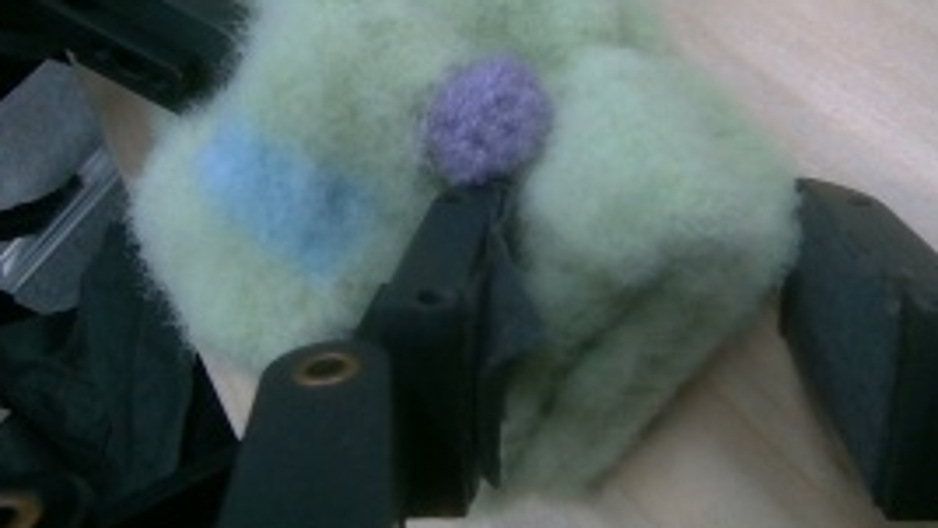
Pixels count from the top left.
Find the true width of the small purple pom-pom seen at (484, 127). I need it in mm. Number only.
15
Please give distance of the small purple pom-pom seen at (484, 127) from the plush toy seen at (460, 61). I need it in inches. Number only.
0.4
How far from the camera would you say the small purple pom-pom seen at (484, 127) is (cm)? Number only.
8.8
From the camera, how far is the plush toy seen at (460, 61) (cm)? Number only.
9.2
